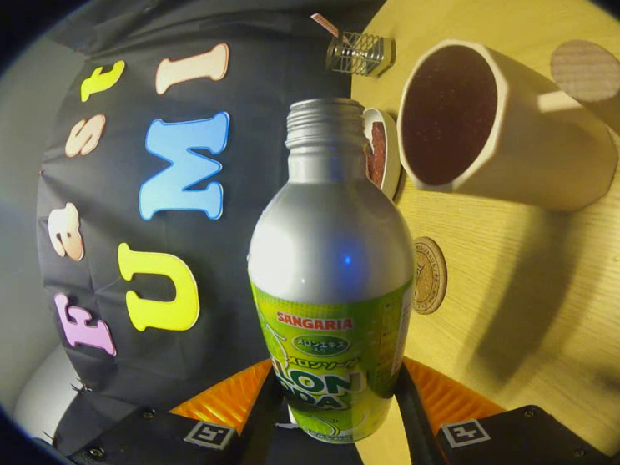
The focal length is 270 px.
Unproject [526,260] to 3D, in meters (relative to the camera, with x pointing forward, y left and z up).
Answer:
(0.158, -0.163, -0.021)

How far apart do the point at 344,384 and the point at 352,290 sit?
5.1 centimetres

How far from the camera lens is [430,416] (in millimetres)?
71

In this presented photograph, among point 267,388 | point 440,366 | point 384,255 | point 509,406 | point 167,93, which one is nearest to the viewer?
point 384,255

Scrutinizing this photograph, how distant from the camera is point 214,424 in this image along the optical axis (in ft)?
0.217

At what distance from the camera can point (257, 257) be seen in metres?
0.092

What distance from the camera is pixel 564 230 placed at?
0.405 ft

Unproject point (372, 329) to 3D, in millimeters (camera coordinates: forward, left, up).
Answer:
(85, -21, -37)

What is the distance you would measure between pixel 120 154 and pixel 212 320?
2.272ft

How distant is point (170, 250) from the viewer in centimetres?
74.1

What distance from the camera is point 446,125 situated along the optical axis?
13.4cm

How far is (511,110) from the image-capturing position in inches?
2.51

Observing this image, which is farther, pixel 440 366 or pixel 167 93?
pixel 167 93

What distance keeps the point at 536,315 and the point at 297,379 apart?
178 mm

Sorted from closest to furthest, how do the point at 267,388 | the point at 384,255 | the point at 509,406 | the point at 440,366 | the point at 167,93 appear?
the point at 384,255
the point at 267,388
the point at 509,406
the point at 440,366
the point at 167,93

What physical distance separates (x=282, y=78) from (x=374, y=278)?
2.784ft

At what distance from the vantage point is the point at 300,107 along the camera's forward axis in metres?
0.087

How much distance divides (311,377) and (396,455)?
1.512 feet

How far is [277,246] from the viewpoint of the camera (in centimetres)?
8.6

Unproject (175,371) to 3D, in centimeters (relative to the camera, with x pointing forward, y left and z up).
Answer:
(75.8, 49.2, -53.9)

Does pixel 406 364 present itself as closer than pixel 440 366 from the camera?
Yes

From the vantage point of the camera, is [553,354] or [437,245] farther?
[437,245]

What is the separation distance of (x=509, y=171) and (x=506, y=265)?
0.464ft
